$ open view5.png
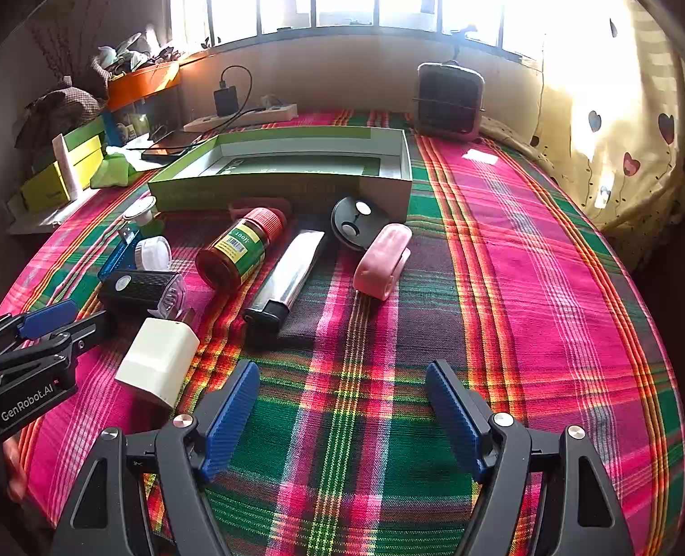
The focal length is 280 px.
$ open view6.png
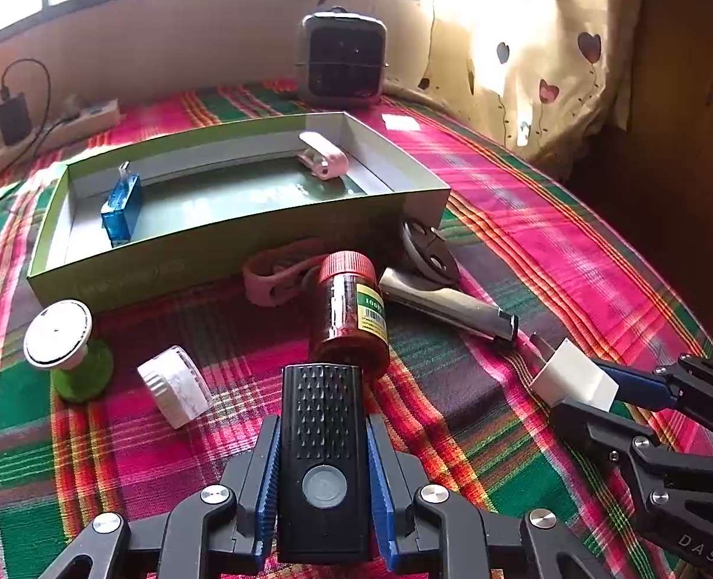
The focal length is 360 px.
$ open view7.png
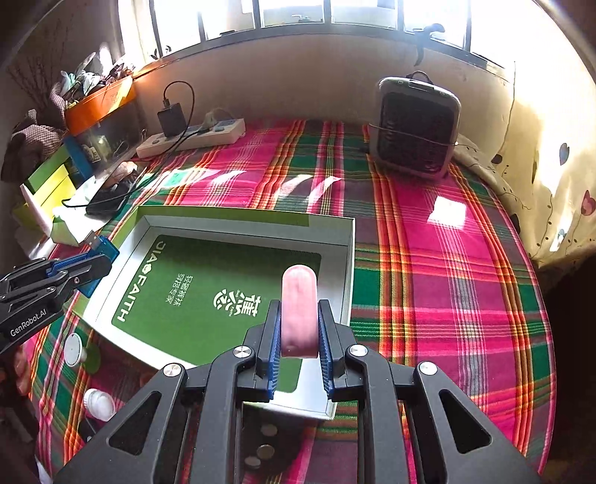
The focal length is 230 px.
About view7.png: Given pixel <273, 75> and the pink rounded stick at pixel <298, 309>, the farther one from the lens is pixel <273, 75>.
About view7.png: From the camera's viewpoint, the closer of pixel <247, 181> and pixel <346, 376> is pixel <346, 376>.
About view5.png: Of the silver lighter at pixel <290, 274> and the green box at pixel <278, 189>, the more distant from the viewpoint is the green box.
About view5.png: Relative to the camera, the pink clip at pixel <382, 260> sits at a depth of 14.5 cm.
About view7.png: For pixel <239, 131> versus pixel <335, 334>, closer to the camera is pixel <335, 334>.
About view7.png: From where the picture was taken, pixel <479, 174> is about 28.4 cm away.
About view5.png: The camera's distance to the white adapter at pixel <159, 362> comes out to 10.0 cm.
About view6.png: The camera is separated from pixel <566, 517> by 11.3 cm.
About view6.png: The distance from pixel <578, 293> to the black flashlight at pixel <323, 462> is 21.8 cm.
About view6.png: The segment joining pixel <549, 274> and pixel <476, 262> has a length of 6.2 cm.
